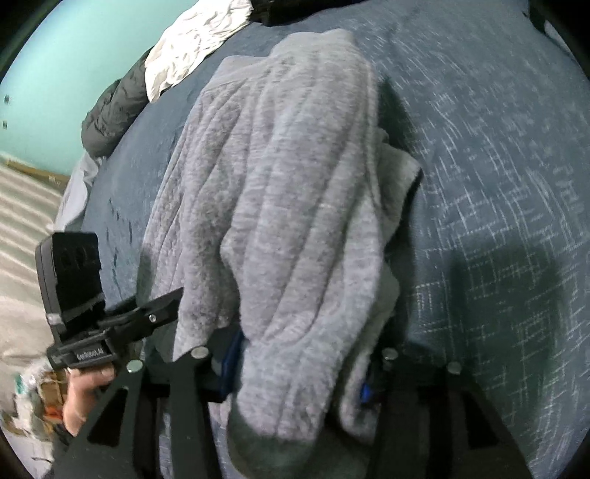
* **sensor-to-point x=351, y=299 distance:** 8.6 centimeters.
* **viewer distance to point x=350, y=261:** 9.1 centimeters.
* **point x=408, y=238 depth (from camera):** 12.5 centimeters.
